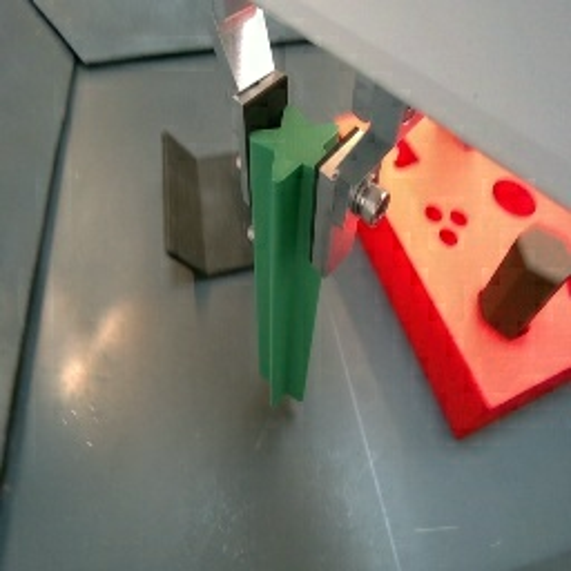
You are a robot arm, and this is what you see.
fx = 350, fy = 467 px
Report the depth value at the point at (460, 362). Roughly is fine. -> about 0.23 m
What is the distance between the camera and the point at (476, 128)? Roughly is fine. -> about 0.06 m
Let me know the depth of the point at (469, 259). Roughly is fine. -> about 0.26 m
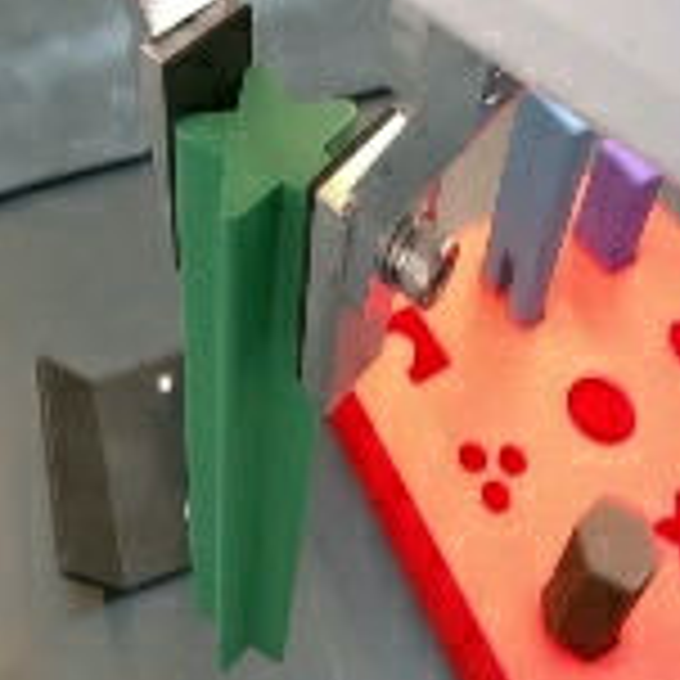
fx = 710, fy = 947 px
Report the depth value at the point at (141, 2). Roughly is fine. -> about 0.13 m
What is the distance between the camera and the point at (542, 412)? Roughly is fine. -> about 0.39 m
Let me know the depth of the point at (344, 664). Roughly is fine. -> about 0.36 m
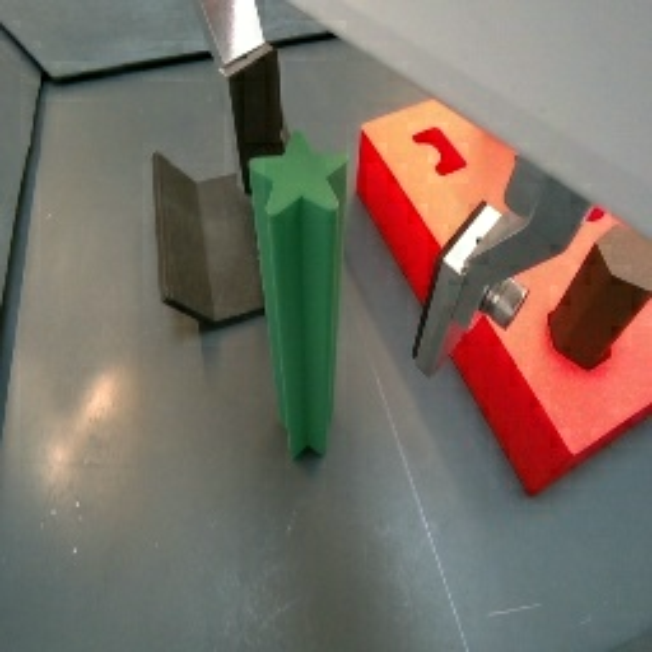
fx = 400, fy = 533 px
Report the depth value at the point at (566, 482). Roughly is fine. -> about 0.24 m
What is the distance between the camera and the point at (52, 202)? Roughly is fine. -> about 0.35 m
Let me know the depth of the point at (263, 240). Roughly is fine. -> about 0.15 m
